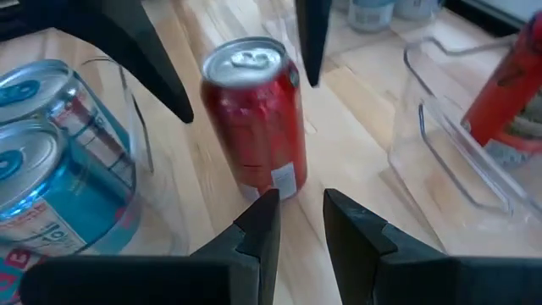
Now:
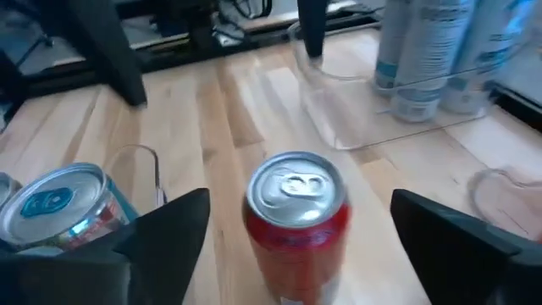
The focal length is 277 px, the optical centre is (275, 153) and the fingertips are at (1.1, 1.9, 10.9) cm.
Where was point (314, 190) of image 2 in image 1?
[261, 62]
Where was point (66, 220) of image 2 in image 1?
[37, 103]
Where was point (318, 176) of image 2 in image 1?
[265, 52]
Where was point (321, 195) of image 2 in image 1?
[270, 65]
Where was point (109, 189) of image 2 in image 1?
[75, 77]
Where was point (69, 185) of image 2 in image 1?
[36, 78]
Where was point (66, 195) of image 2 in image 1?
[34, 85]
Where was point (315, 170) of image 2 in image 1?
[263, 50]
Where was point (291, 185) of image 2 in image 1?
[241, 58]
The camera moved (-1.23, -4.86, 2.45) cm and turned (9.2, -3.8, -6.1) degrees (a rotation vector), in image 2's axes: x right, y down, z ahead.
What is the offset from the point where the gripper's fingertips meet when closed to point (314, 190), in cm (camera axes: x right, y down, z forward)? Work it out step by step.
Match in image 1: (261, 62)
Lens distortion: small
With the camera's turn undone = (261, 62) rotated by (-9.2, 3.8, 6.1) degrees = (287, 109)
Disparity in y = 109 - 190 = -81 px
Pixels from centre = 109 - 153 = -44 px
Depth = (focal length · move down - pixels from centre · move ahead) / disparity = (277 · (-4.86) - (-44) · 2.45) / (-81) = (-1346.22 - (-107.8)) / (-81) = -1238.42 / (-81) = 15.3 cm
Right of the camera = (x - centre x) · depth / focal length = (314 - 275) · 15.3 / 277 = 2.2 cm
Down from the camera = (y - centre y) · depth / focal length = (190 - 153) · 15.3 / 277 = 2.0 cm
Offset = (right, down, depth) - fingertips = (2.2, 2.0, 15.3) - (1.1, 1.9, 10.9) = (1.1, 0.1, 4.4) cm
Would closing now pinch that exact spot? no
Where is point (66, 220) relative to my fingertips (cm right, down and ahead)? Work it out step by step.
Match in image 1: (37, 103)
Lens distortion: small
With the camera's turn undone = (37, 103) rotated by (-9.2, 3.8, 6.1) degrees = (76, 127)
Disparity in y = 127 - 220 = -93 px
Pixels from centre = 127 - 153 = -26 px
Depth = (focal length · move down - pixels from centre · move ahead) / disparity = (277 · (-4.86) - (-26) · 2.45) / (-93) = (-1346.22 - (-63.7)) / (-93) = -1282.52 / (-93) = 13.8 cm
Right of the camera ≈ -10.6 cm
Down from the camera ≈ 3.4 cm
Offset = (right, down, depth) - fingertips = (-10.6, 3.4, 13.8) - (1.1, 1.9, 10.9) = (-11.7, 1.5, 2.9) cm
Would closing now pinch that exact spot? no
